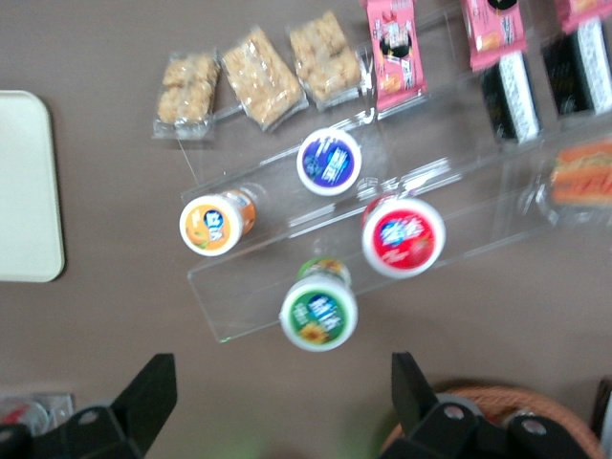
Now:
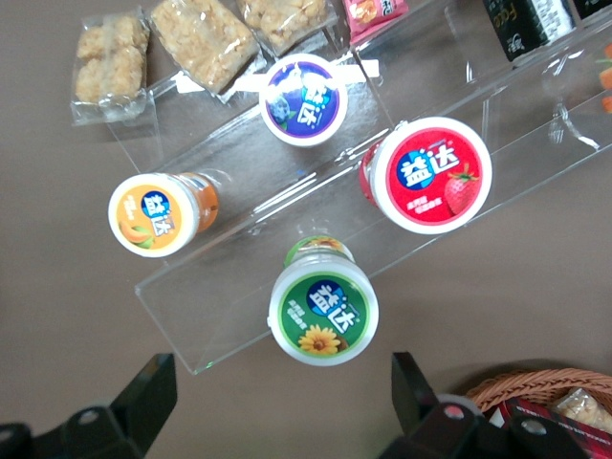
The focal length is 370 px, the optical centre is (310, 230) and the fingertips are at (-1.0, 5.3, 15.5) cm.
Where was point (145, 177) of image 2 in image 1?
[208, 198]
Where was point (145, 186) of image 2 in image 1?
[208, 206]
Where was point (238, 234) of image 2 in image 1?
[268, 246]
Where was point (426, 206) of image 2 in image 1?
[396, 258]
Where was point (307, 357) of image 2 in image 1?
[302, 342]
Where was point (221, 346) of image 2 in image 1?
[243, 325]
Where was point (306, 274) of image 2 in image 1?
[310, 289]
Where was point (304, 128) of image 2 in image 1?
[326, 183]
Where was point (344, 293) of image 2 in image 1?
[335, 304]
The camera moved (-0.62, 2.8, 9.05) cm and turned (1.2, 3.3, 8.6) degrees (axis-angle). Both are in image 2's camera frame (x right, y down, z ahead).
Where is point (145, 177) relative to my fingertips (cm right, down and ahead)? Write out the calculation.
In image 1: (208, 198)
Lens distortion: small
Corrected for the turn = (208, 198) rotated by (-1.2, -3.3, -8.6) degrees = (182, 223)
Shift in y = 223 − 177 = 46 px
Pixels from centre = 223 − 230 = -7 px
Depth = (focal length × move down − pixels from centre × move ahead) / shift = (370 × 2.8 − (-7) × 9.05) / 46 = (1036 − (-63.35)) / 46 = 1099.35 / 46 = 23.9 cm
Right of the camera = (x − centre x) × depth / focal length = (145 − 310) × 23.9 / 370 = -10.7 cm
Down from the camera = (y − centre y) × depth / focal length = (177 − 230) × 23.9 / 370 = -3.4 cm
Offset = (right, down, depth) − fingertips = (-10.7, -3.4, 23.9) − (-1.0, 5.3, 15.5) = (-9.7, -8.7, 8.4) cm
Between the fingers? no
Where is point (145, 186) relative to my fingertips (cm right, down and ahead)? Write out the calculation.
In image 1: (208, 206)
Lens distortion: small
Corrected for the turn = (208, 206) rotated by (-1.2, -3.3, -8.6) degrees = (183, 231)
Shift in y = 231 − 186 = 45 px
Pixels from centre = 231 − 230 = 1 px
Depth = (focal length × move down − pixels from centre × move ahead) / shift = (370 × 2.8 − 1 × 9.05) / 45 = (1036 − 9.05) / 45 = 1026.95 / 45 = 22.8 cm
Right of the camera = (x − centre x) × depth / focal length = (145 − 310) × 22.8 / 370 = -10.2 cm
Down from the camera = (y − centre y) × depth / focal length = (186 − 230) × 22.8 / 370 = -2.7 cm
Offset = (right, down, depth) − fingertips = (-10.2, -2.7, 22.8) − (-1.0, 5.3, 15.5) = (-9.2, -8.0, 7.3) cm
Between the fingers? no
